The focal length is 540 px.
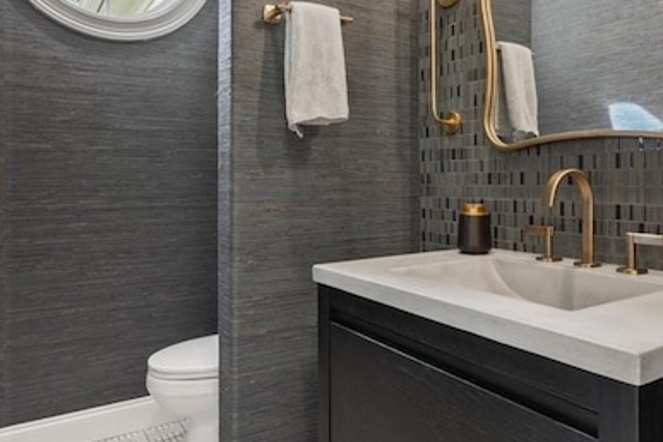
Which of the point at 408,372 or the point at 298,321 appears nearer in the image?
the point at 408,372

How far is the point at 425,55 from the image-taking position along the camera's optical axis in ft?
5.66

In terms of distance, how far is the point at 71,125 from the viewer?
2.18 metres

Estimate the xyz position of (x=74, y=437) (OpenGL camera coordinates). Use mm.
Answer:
(-1018, -856, -2274)

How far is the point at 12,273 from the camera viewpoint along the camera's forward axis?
2.13 meters

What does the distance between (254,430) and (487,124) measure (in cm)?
107

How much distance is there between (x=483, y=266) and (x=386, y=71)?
719 millimetres

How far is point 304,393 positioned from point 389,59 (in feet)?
3.47

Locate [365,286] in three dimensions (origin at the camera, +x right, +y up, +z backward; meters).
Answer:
(0.07, -0.13, -1.08)

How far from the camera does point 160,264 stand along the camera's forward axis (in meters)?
2.41

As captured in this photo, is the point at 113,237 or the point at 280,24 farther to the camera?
the point at 113,237

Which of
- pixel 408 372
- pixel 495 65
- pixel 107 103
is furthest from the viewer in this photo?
pixel 107 103

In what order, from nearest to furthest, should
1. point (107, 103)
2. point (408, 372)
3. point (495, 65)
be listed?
point (408, 372) < point (495, 65) < point (107, 103)

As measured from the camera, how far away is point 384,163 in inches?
67.3

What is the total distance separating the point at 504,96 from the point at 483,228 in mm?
371

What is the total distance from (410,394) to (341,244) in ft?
2.33

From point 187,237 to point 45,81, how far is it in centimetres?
85

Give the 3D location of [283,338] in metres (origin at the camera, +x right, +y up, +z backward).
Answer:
(-0.13, -0.33, -1.56)

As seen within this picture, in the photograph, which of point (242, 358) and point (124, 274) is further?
point (124, 274)

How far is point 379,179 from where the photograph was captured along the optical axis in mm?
1700

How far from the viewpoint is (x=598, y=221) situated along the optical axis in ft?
3.99

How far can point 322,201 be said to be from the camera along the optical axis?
5.23ft

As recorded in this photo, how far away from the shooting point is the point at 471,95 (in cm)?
156
